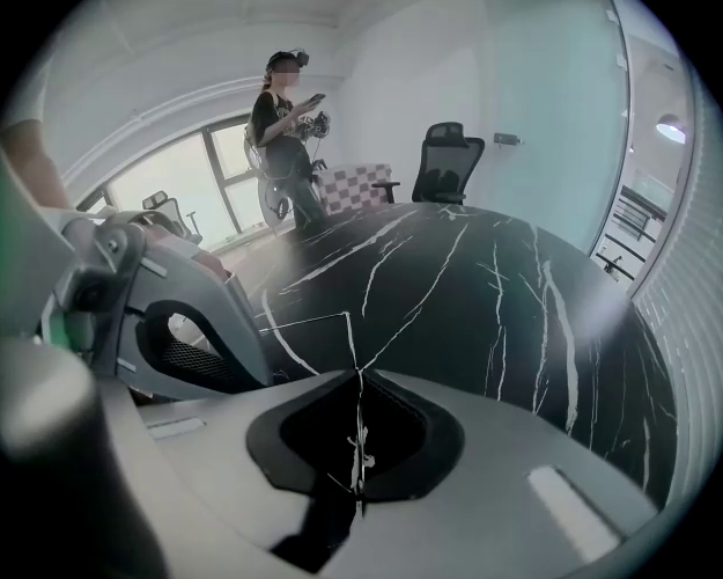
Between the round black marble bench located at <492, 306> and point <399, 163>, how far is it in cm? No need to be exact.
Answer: about 210 cm
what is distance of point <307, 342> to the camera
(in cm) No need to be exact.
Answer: about 17 cm
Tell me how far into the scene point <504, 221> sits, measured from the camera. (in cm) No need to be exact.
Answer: about 34 cm
